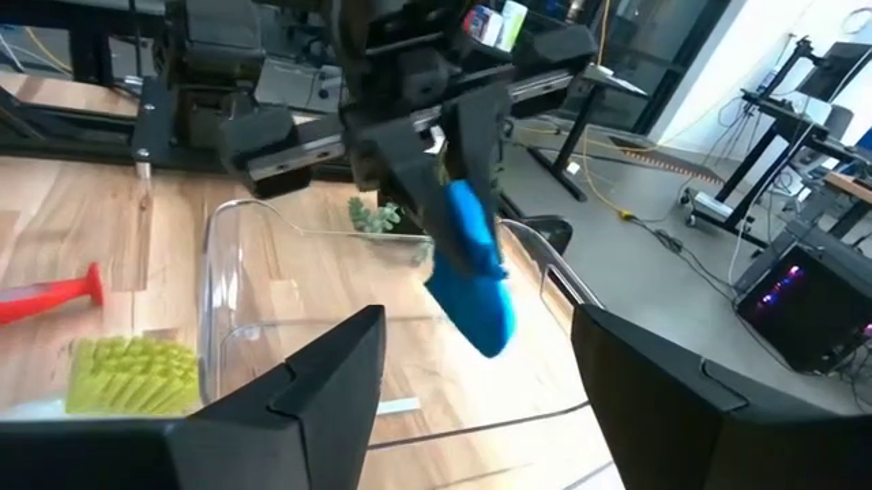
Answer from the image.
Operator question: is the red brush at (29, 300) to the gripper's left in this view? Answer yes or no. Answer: yes
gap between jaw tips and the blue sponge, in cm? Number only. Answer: 8.2
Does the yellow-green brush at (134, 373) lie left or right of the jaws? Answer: left
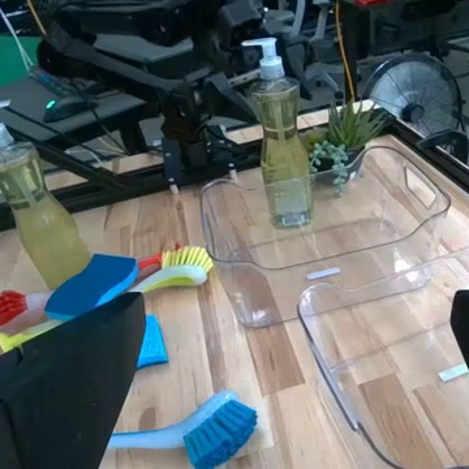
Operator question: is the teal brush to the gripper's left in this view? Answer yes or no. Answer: yes
